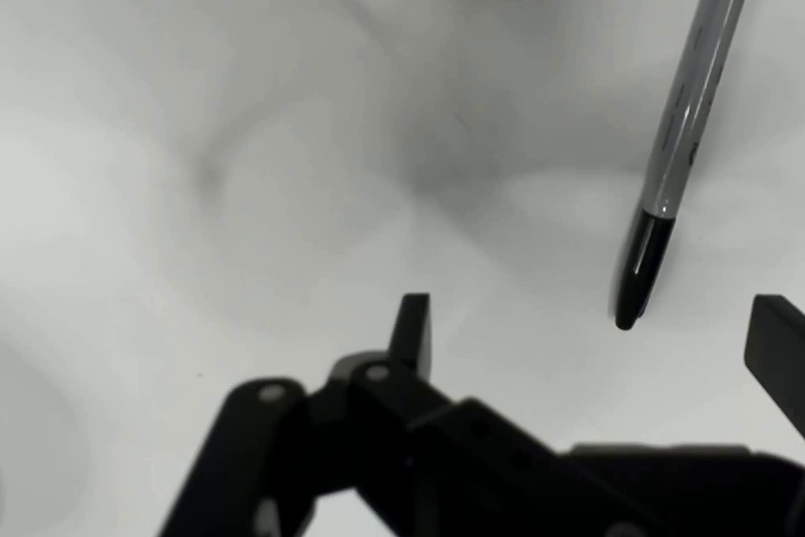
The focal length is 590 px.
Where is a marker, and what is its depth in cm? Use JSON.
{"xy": [677, 143], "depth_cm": 21.8}
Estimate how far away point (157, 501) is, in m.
0.302
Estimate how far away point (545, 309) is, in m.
0.250
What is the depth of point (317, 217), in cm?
23.6
